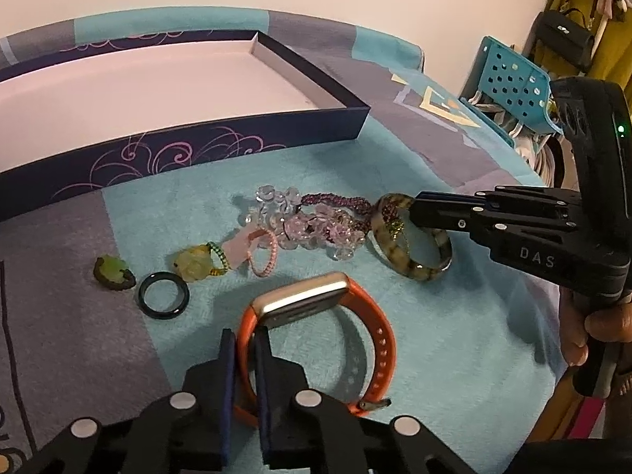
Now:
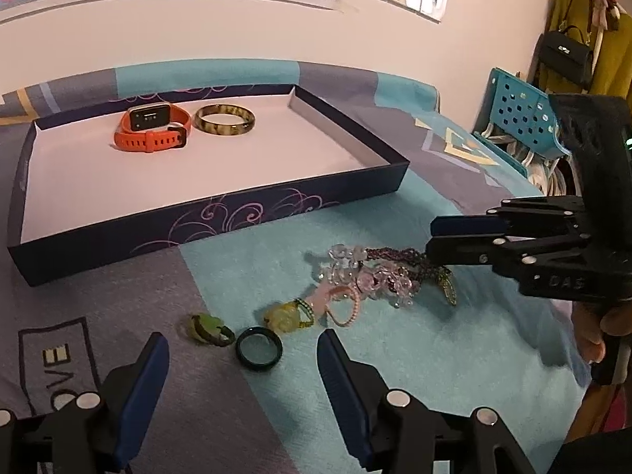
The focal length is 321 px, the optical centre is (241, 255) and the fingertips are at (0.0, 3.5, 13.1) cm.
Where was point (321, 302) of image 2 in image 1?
[240, 248]
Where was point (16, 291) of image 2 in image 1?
out of view
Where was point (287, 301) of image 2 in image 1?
[199, 244]
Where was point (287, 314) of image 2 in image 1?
[194, 258]
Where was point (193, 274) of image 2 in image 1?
[110, 217]
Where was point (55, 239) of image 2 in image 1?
out of view
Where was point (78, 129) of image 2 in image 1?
[30, 80]
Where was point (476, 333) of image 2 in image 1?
[430, 296]
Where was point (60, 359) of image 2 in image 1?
out of view
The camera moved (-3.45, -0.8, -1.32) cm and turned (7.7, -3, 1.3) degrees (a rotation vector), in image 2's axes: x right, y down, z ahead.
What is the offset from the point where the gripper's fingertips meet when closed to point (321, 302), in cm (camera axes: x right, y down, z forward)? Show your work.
Match in image 1: (240, 248)
Lens distortion: small
Without the rotation = (240, 248) rotated by (-7.7, 3, -1.3) degrees = (257, 291)
Shift in x = 257 − 321 = -64 px
Pixels from centre = 257 − 241 = 16 px
Depth = (focal length × move right − pixels from centre × move ahead) ÷ shift = (321 × (-3.45) − 16 × (-1.32)) ÷ (-64) = (-1107.45 − (-21.12)) ÷ (-64) = -1086.33 ÷ (-64) = 17.0 cm
Right of the camera = (x − centre x) × depth ÷ focal length = (321 − 241) × 17.0 ÷ 321 = 4.2 cm
Down from the camera = (y − centre y) × depth ÷ focal length = (302 − 255) × 17.0 ÷ 321 = 2.5 cm
From the fingertips = (right, down, depth) − fingertips = (4.2, 2.5, 17.0) − (0.0, 3.5, 13.1) = (4.2, -1.0, 3.9) cm
Between the fingers? no
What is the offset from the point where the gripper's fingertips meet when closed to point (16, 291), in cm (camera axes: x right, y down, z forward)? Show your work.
Match in image 1: out of view, so can't triangulate
Estimated depth ≈ 15.1 cm
Right of the camera ≈ -13.0 cm
Down from the camera ≈ 2.1 cm
From the fingertips = (right, down, depth) − fingertips = (-13.0, 2.1, 15.1) − (0.0, 3.5, 13.1) = (-13.0, -1.4, 2.0) cm
Between the fingers? no
